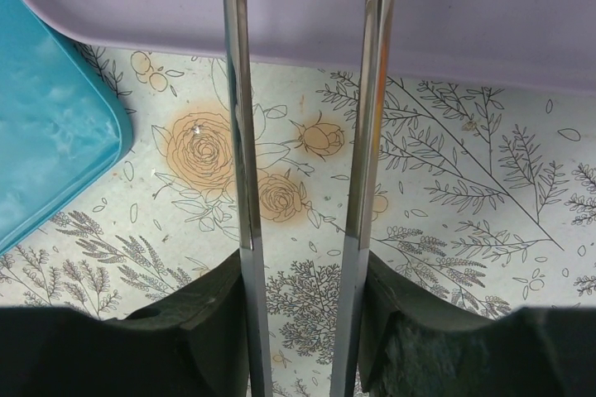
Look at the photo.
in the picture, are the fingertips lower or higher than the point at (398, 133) The fingertips are lower in the picture.
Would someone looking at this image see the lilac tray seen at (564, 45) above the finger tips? Yes.
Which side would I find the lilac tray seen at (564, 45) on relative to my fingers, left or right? Going by the photo, right.
